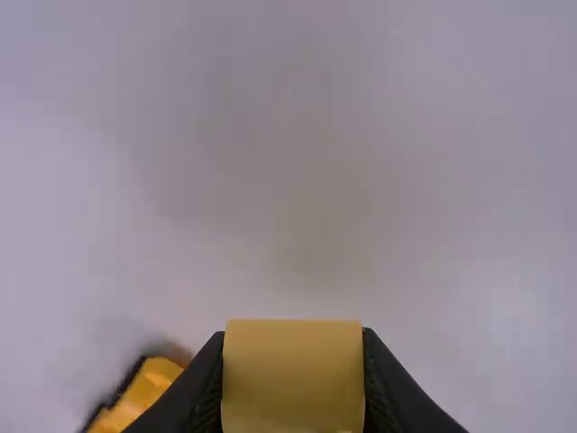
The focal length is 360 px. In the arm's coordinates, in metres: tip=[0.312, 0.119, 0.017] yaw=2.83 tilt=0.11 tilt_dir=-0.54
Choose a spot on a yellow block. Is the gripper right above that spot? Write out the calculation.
Yellow block: pixel (294, 373)
Going straight down, the gripper lands at: (292, 350)
Error right in the image ≈ 0.002 m
Error up in the image ≈ 0.009 m (measured parallel to the ground, though from here the point appears below the landing spot)
Image right, in the arm's axes = (cos(yaw), sin(yaw)) = (cos(2.83), sin(2.83)) = (-0.952, 0.307)
Image up, in the arm's axes = (-sin(yaw), cos(yaw)) = (-0.307, -0.952)
Move = error right × image right + error up × image up = 0.002 × (-0.952, 0.307) + 0.009 × (-0.307, -0.952) = (-0.005, -0.008) m
Target = tip + move = (0.312, 0.119) + (-0.005, -0.008) = (0.307, 0.111) m
Distance to move = √((-0.005)² + (-0.008)²) = 0.009 m
Lined up (within 0.02 m)? 0.009 < 0.02, so yes
